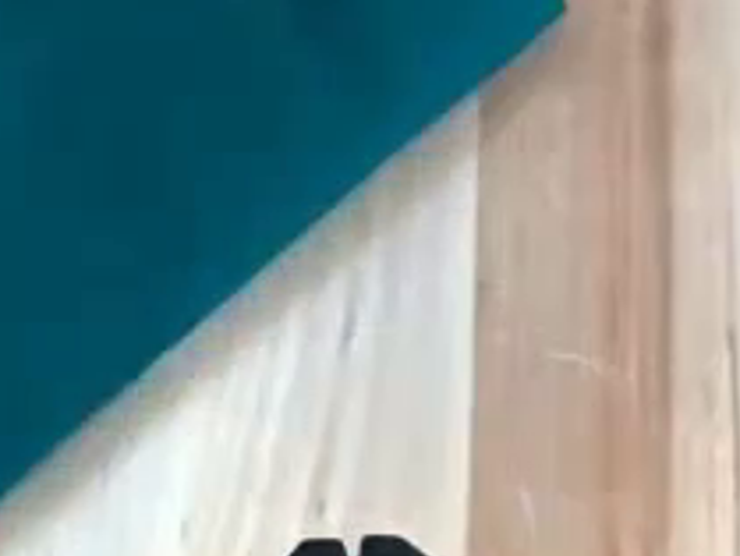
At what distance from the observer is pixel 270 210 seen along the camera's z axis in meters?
0.188

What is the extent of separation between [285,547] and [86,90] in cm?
8.5

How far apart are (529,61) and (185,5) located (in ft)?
0.192

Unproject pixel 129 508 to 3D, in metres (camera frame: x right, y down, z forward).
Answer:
(-0.038, 0.036, 0.175)

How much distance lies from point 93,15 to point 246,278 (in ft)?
0.182

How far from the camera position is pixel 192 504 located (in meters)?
0.175

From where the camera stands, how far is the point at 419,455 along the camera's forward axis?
0.175 meters

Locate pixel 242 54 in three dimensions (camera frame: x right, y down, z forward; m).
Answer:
(-0.022, -0.037, 0.196)

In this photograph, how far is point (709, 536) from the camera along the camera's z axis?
16.9 centimetres

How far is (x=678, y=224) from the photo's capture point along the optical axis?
18.3cm

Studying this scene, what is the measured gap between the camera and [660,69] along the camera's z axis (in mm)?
191

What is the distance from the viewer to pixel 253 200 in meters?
0.188

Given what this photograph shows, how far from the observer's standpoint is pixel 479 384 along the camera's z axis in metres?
0.178

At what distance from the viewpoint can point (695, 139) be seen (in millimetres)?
187

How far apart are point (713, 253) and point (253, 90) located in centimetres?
7.8

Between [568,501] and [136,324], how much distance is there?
0.073 metres

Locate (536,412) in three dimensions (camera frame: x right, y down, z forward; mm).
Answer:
(25, 21, 176)

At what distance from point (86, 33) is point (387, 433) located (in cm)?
8.7
